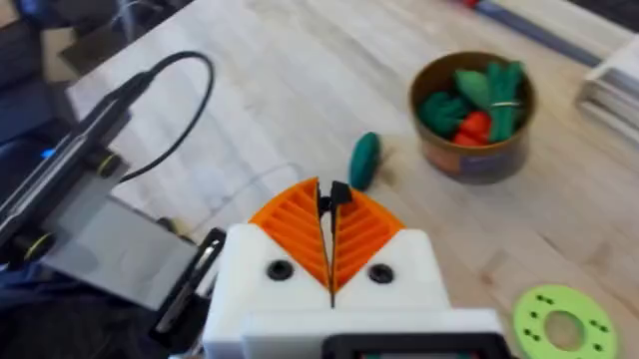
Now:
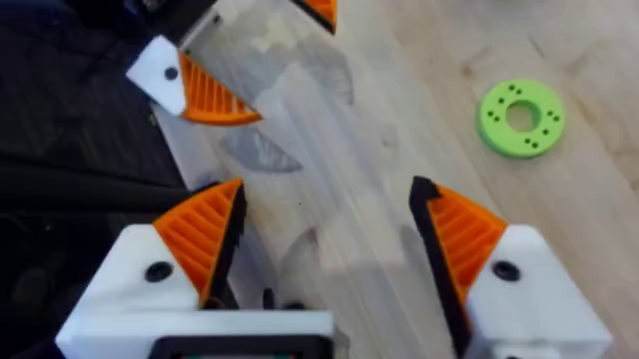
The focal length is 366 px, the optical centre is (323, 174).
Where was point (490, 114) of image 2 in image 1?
[527, 332]
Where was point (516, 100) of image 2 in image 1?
[550, 311]
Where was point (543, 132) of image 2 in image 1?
[595, 347]
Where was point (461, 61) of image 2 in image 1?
[478, 269]
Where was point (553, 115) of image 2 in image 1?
[598, 325]
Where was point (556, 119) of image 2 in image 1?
[604, 329]
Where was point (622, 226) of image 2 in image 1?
out of view
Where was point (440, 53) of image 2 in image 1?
[454, 264]
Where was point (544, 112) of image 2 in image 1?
[587, 322]
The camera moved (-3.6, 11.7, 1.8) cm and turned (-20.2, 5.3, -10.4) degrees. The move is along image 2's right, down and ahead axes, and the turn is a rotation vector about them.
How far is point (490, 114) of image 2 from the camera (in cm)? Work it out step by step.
Same point in image 1: (527, 332)
Lens distortion: small
With the camera's turn undone = (527, 332) rotated by (20.2, -5.3, 10.4) degrees = (452, 218)
Parallax in y = 218 − 114 = 104 px
Pixels from centre = 218 − 174 = 44 px
Depth = (focal length × move down − pixels from centre × move ahead) / parallax = (366 × 11.7 − 44 × 1.8) / 104 = (4282.2 − 79.2) / 104 = 4203 / 104 = 40.4 cm
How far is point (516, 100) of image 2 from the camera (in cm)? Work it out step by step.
Same point in image 1: (550, 311)
Lens distortion: small
With the camera's turn undone = (550, 311) rotated by (20.2, -5.3, 10.4) degrees = (477, 204)
Parallax in y = 204 − 100 = 104 px
Pixels from centre = 204 − 174 = 30 px
Depth = (focal length × move down − pixels from centre × move ahead) / parallax = (366 × 11.7 − 30 × 1.8) / 104 = (4282.2 − 54) / 104 = 4228.2 / 104 = 40.7 cm
